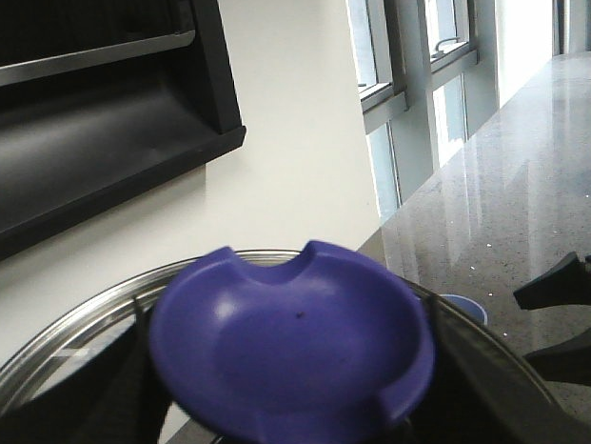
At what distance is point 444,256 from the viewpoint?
0.802 metres

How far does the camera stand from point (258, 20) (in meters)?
0.604

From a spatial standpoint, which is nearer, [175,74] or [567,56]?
[175,74]

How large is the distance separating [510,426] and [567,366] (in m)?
0.391

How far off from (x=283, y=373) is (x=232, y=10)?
56.0cm

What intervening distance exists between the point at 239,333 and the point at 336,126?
718 mm

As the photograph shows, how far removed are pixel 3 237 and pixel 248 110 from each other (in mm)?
350

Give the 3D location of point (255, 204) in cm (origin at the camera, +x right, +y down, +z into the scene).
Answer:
(-5.6, -2.5, 64.9)

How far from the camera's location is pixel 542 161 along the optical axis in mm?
1080

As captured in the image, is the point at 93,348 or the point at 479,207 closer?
the point at 93,348

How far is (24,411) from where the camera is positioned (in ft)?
0.219

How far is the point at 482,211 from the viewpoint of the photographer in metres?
0.916

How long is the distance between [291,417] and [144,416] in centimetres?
2.9

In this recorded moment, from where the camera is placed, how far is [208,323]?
0.098 m

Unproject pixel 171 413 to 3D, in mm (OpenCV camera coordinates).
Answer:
(-147, 226, 573)

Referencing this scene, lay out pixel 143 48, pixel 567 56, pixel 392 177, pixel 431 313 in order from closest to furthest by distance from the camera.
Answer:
pixel 431 313
pixel 143 48
pixel 392 177
pixel 567 56

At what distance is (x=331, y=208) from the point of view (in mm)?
806

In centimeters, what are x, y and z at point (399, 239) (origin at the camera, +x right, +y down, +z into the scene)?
(19.5, 3.3, 88.5)

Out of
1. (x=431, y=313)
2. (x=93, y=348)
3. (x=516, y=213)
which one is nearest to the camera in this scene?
(x=431, y=313)

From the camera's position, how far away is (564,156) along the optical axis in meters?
1.077

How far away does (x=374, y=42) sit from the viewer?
1.645 metres

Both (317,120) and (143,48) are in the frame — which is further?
(317,120)

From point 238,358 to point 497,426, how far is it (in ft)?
0.153
